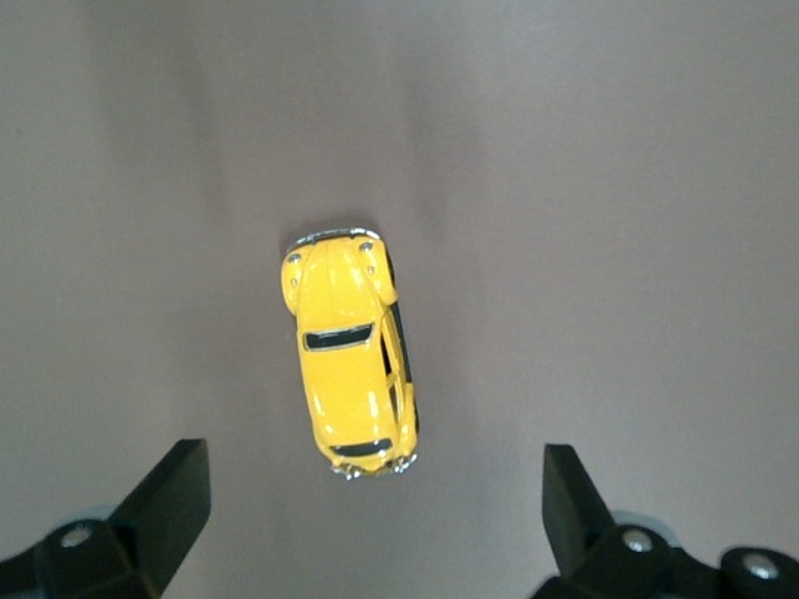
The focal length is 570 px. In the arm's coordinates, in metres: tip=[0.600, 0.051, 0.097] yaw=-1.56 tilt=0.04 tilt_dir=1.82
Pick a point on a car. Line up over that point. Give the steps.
Car: at (352, 351)
Spot straight below the gripper: (398, 366)
Offset right in the picture: about -0.018 m
Offset up in the picture: about 0.010 m
Picture right, in the arm's axes = (cos(yaw), sin(yaw)) = (cos(-1.56), sin(-1.56)) = (0.011, -1.000)
Picture up, in the arm's axes = (-sin(yaw), cos(yaw)) = (1.000, 0.011)
Move = offset right * picture right + offset up * picture up = -0.018 * (0.011, -1.000) + 0.010 * (1.000, 0.011) = (0.010, 0.018) m
Target = tip + move = (0.600, 0.051) + (0.010, 0.018) = (0.610, 0.069) m
Length of the move = sqrt(0.010^2 + 0.018^2) = 0.021 m
Lined up to begin with (within 0.02 m)? 0.021 >= 0.02, so no
